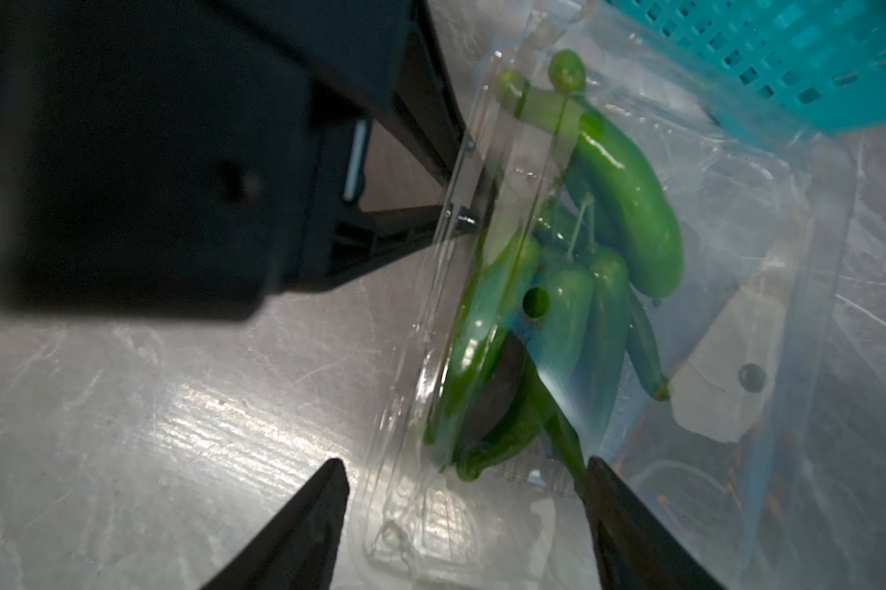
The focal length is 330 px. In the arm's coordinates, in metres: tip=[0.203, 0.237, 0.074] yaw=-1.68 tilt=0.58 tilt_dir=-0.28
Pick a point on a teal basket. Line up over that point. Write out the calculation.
Teal basket: at (848, 60)
Going straight down, the gripper lands at: (449, 417)
Offset right in the picture ~ 0.148 m
Offset up in the picture ~ 0.137 m
Picture right, in the arm's axes = (cos(yaw), sin(yaw)) = (cos(-1.68), sin(-1.68)) = (-0.109, -0.994)
Picture up, in the arm's axes = (-sin(yaw), cos(yaw)) = (0.994, -0.109)
Move = offset right * picture right + offset up * picture up = 0.148 * (-0.109, -0.994) + 0.137 * (0.994, -0.109) = (0.120, -0.162) m
Goal = tip + move = (0.203, 0.237) + (0.120, -0.162) = (0.323, 0.075) m
Length of the move = sqrt(0.120**2 + (-0.162)**2) = 0.202 m
Lined up before moving (within 0.02 m)? 0.202 >= 0.02, so no
